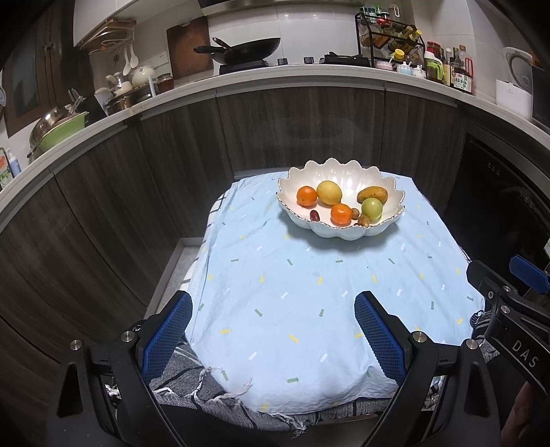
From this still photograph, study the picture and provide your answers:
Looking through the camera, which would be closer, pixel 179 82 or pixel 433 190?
pixel 433 190

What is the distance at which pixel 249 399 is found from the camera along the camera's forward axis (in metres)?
0.199

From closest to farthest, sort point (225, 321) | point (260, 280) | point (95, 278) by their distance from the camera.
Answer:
1. point (225, 321)
2. point (260, 280)
3. point (95, 278)

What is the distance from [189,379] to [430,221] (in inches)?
21.86

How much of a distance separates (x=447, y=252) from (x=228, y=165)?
777mm

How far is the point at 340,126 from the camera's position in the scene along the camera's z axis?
678mm

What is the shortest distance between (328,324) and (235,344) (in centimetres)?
13.8

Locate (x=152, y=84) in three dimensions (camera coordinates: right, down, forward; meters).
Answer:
(-0.686, -0.800, 0.859)

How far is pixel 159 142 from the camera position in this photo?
2.414 ft

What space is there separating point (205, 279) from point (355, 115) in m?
0.695

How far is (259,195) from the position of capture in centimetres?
56.1

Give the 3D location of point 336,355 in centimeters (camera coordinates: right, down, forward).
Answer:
(8.3, 17.4, 23.3)

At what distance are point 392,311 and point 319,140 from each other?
0.628 m

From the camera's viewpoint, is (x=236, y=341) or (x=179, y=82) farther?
(x=179, y=82)

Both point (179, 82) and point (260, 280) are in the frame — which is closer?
point (260, 280)

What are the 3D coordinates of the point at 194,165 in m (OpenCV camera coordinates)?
(-0.329, -0.241, 0.808)

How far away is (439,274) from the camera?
0.299m

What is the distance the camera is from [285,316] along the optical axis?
293mm

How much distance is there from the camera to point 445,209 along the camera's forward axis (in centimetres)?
79.1

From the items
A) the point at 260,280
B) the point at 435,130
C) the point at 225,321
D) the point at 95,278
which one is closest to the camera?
the point at 225,321

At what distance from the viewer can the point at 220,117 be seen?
679 mm

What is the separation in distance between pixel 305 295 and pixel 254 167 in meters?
0.604

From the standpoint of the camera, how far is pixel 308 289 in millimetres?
328
